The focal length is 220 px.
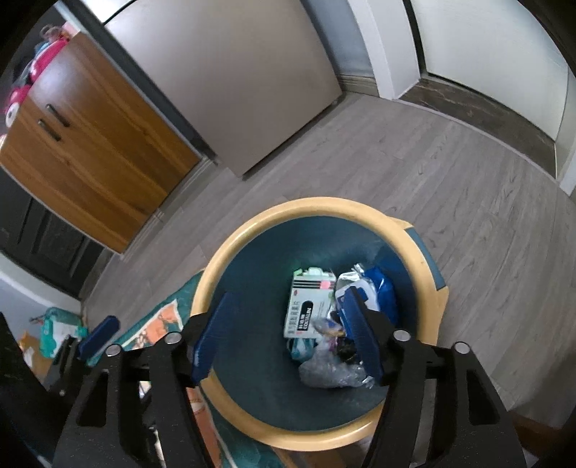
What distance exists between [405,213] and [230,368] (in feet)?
1.521

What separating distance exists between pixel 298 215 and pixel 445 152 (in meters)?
0.532

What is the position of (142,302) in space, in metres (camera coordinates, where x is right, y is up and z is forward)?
(-0.593, -0.262, 0.728)

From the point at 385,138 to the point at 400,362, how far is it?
689 millimetres

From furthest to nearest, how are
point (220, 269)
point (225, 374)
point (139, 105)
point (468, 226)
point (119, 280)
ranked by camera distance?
point (119, 280) > point (139, 105) > point (468, 226) > point (220, 269) > point (225, 374)

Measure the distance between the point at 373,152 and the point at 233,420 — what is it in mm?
676

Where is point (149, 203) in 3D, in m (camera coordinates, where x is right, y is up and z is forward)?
(-0.586, 0.146, 0.800)

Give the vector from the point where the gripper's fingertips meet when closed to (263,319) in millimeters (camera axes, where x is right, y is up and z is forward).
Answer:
(-41, -95, 213)

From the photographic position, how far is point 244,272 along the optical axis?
286 millimetres

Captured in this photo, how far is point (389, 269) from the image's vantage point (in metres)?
0.214

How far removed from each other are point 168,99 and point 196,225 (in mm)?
461

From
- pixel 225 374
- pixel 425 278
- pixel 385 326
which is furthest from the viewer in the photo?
pixel 225 374

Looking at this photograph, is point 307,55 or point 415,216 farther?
point 307,55

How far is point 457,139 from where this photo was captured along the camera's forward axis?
0.475 m

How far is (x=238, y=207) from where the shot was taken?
711 mm

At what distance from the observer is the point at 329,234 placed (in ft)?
0.871

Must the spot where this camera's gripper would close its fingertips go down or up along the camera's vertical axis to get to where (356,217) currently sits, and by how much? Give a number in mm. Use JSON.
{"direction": "up", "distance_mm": 57}

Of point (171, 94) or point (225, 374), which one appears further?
point (171, 94)

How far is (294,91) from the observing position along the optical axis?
64.1cm

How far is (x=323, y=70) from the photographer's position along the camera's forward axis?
0.642 meters

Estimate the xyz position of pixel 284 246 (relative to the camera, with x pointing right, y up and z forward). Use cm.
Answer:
(-0.6, -1.0, 29.2)

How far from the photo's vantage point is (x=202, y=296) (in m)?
0.245

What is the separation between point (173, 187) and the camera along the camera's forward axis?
2.730ft

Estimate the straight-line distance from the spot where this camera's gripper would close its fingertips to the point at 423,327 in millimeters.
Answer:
108

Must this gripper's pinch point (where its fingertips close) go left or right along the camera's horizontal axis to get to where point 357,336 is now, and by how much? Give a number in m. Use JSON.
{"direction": "right", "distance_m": 0.029}

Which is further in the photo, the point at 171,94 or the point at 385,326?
the point at 171,94

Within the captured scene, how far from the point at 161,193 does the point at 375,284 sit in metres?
0.892
